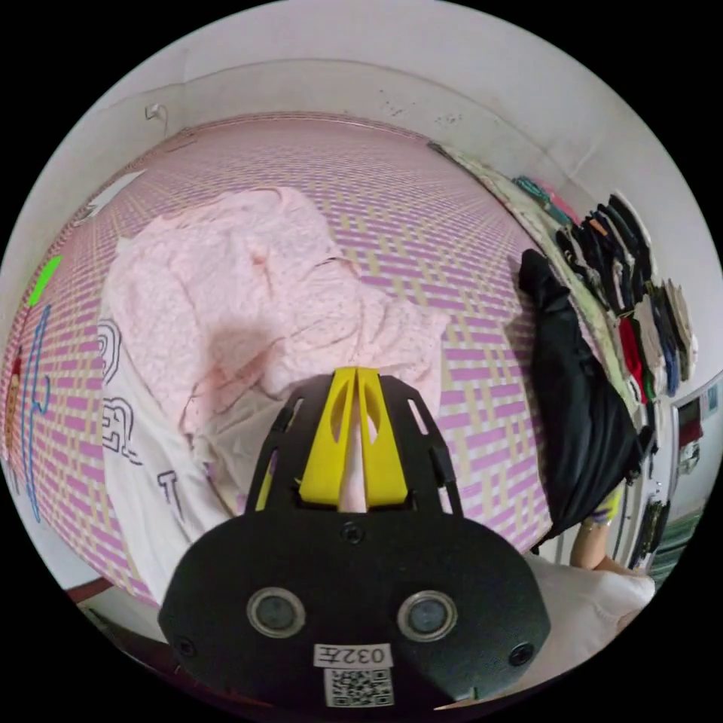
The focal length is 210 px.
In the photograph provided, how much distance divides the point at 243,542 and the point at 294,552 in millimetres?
14

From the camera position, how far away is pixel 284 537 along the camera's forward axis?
4.3 centimetres

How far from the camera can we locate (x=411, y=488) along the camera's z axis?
0.063 meters

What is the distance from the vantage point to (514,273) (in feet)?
1.258

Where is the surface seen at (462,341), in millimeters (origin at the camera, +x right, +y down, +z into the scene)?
(121, -34, 239)

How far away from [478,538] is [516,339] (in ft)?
1.081

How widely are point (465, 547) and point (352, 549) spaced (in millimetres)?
30

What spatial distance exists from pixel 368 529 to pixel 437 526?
0.74 inches

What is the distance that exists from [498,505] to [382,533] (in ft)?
0.724

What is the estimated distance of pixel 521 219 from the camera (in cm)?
59.4

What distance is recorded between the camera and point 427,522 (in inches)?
1.87

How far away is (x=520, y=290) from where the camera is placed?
35.4 centimetres

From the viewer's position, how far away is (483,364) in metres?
0.235

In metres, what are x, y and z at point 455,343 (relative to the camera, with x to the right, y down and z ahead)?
(0.108, -0.030, 0.234)

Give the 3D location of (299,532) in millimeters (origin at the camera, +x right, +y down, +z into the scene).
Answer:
(-17, 43, 44)

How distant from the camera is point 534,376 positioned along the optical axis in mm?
255

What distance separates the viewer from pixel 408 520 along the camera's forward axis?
1.90 inches
